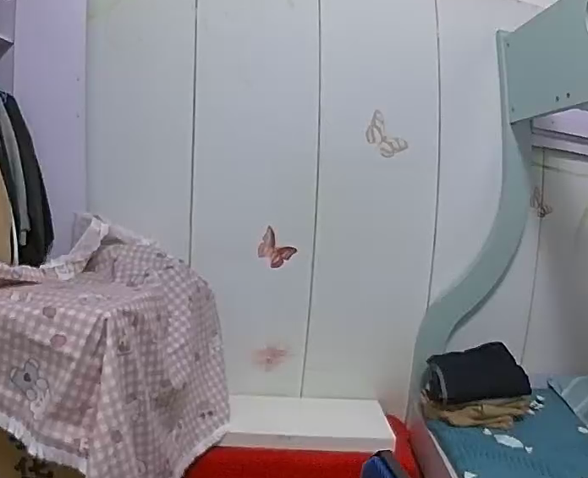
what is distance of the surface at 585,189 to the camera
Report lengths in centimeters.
Around 170.5 centimeters
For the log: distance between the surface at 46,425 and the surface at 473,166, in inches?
Around 58.8 inches
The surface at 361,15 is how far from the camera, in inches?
Around 65.2 inches
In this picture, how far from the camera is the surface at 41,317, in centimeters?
Around 93.8 centimeters
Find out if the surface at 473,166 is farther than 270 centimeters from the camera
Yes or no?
No
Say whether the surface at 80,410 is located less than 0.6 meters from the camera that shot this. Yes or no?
No
